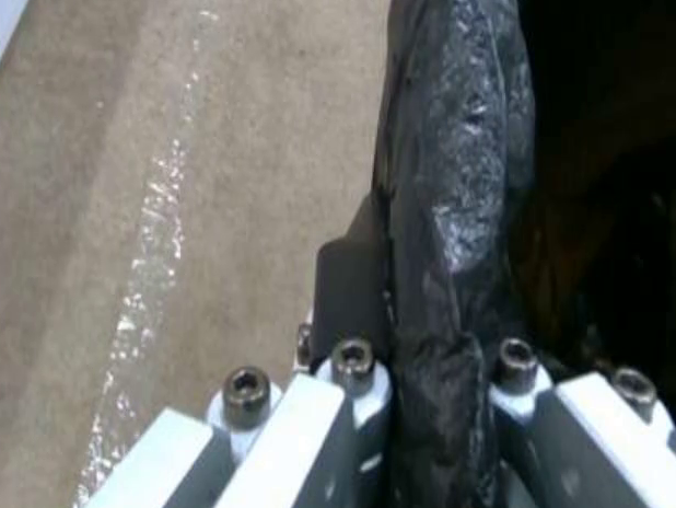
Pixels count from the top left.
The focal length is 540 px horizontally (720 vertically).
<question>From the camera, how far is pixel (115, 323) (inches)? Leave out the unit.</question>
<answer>21.8</answer>
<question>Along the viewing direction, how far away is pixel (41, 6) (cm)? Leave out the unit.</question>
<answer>70.0</answer>
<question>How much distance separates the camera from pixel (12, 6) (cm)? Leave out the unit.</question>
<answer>64.3</answer>
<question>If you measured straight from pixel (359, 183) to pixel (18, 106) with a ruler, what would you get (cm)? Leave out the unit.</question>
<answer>41.3</answer>
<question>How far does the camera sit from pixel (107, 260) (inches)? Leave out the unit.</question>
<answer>22.8</answer>
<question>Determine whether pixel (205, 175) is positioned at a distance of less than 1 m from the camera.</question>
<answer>Yes</answer>
